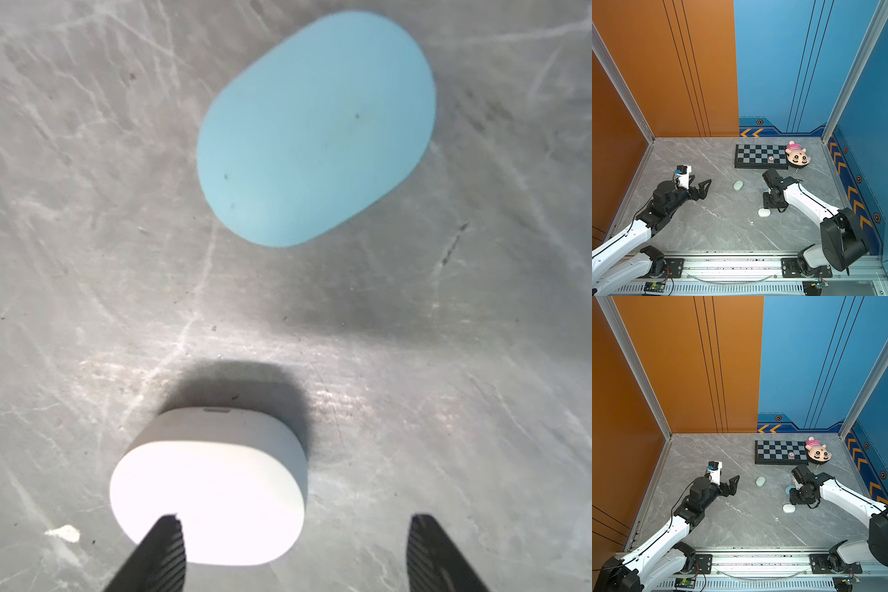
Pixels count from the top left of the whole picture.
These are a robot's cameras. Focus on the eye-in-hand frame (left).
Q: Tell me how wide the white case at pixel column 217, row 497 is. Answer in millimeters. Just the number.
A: 59
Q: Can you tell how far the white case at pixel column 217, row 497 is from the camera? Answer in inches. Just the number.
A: 5.2
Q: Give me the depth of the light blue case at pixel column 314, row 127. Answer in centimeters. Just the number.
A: 10.5
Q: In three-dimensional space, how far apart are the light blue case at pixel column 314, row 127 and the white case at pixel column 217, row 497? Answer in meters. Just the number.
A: 0.101
